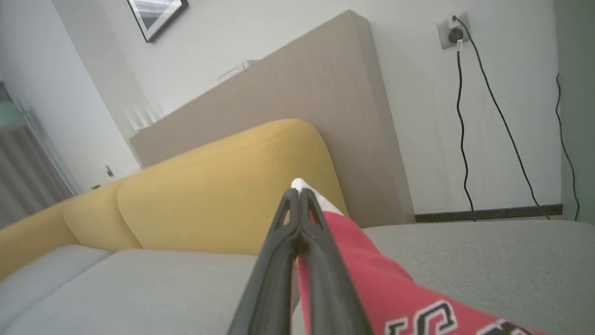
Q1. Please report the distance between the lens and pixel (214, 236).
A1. approximately 0.803 meters

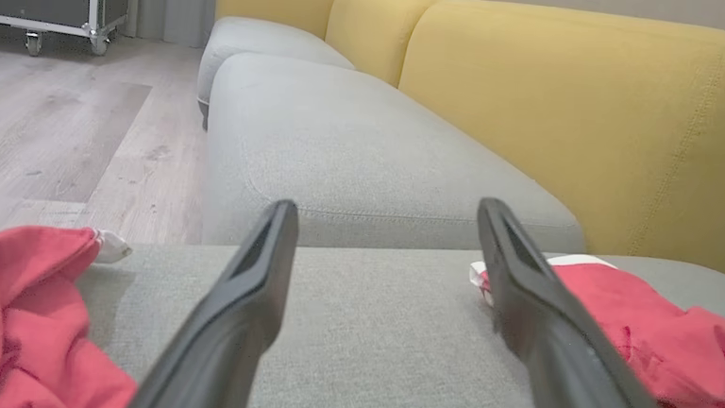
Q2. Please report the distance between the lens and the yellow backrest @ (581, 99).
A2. approximately 0.813 meters

